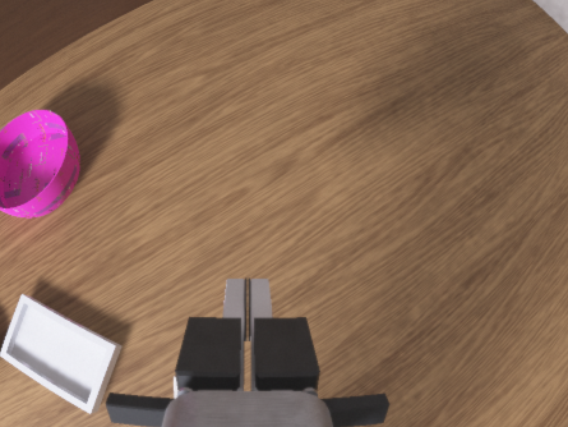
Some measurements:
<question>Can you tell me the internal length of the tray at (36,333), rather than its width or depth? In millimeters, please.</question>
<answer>91 mm</answer>
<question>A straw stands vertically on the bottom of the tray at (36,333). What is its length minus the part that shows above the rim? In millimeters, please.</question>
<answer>8 mm</answer>
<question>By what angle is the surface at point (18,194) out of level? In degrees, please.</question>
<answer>0 degrees</answer>
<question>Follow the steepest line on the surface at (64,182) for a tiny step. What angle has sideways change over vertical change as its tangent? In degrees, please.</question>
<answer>7 degrees</answer>
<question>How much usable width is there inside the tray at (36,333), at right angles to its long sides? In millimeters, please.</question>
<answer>49 mm</answer>
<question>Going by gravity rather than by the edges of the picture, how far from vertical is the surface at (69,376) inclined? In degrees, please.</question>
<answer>90 degrees</answer>
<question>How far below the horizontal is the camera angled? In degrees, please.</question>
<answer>69 degrees</answer>
